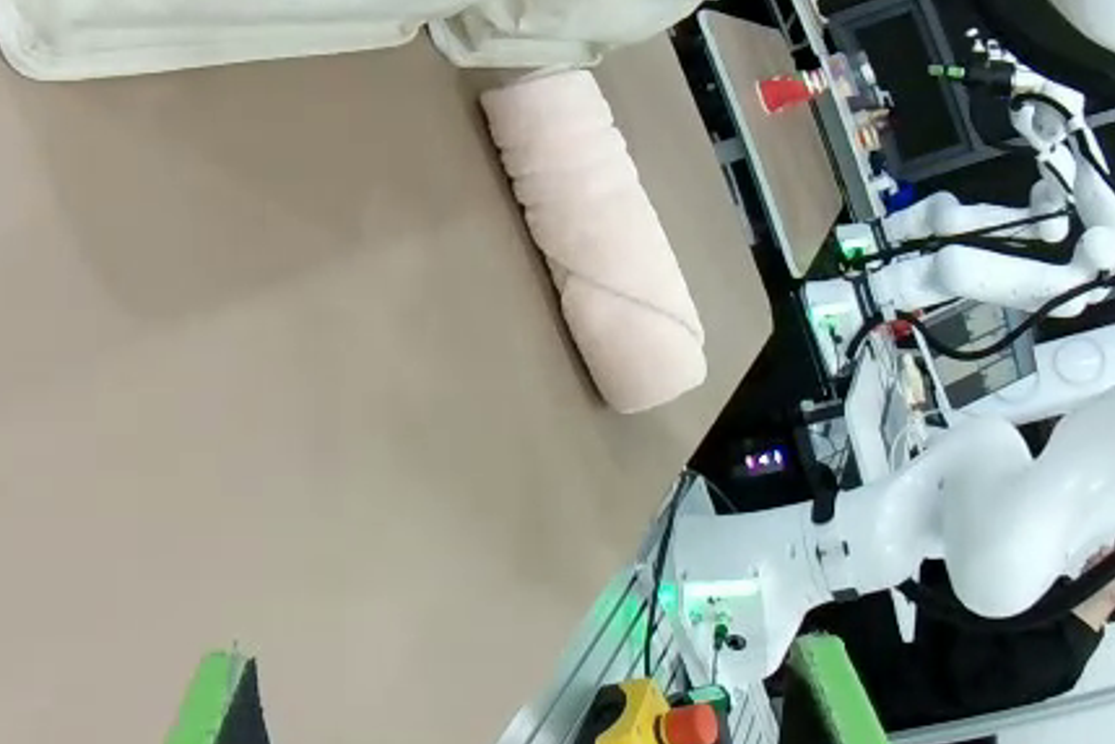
**Question:** Camera-to-pale peach towel at (630, 313) range? (in inches)
**Answer:** approximately 21.7 in

**Question:** Let's figure out how wide the pale peach towel at (630, 313) is. (in inches)
**Answer:** approximately 2.8 in

**Question:** Let me know the length of the pale peach towel at (630, 313). (in inches)
**Answer:** approximately 8.2 in

